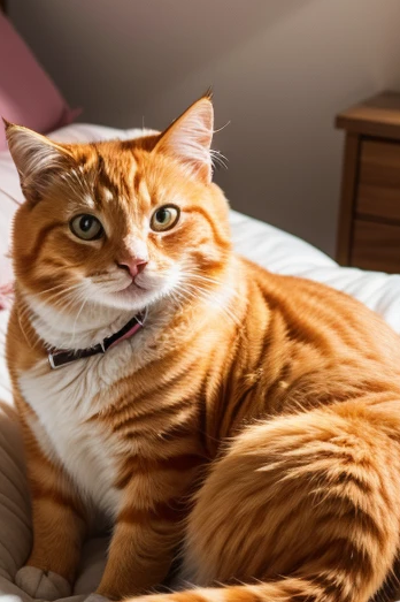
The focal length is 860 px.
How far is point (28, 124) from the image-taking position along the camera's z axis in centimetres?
214

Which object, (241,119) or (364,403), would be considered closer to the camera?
(364,403)

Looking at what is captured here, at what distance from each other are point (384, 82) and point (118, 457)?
1.65 metres

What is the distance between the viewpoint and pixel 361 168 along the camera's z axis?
215 cm

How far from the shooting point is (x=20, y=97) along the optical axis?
216 centimetres

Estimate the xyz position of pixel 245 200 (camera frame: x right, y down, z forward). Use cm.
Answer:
(15, -32, 273)

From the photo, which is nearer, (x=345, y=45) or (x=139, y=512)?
(x=139, y=512)

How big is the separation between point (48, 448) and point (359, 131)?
124 centimetres

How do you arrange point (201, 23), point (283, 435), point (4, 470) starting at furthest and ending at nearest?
point (201, 23), point (4, 470), point (283, 435)

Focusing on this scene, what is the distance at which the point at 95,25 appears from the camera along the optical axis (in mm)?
2745

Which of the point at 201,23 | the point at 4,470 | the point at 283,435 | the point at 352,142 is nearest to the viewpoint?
the point at 283,435

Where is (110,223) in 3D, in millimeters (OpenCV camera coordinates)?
(-116, -100, 1114)

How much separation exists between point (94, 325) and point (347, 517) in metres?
0.41

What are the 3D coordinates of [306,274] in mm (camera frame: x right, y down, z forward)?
(218, -55, 1762)

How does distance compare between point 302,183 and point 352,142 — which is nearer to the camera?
point 352,142

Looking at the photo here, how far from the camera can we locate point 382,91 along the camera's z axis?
242cm

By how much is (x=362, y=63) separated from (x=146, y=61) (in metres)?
0.70

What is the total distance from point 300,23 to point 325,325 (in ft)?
4.84

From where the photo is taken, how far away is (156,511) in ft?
3.73

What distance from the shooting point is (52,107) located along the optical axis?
227cm

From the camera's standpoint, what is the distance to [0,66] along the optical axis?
2.15 meters

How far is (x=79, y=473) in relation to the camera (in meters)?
1.21

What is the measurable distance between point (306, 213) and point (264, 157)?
0.22 meters
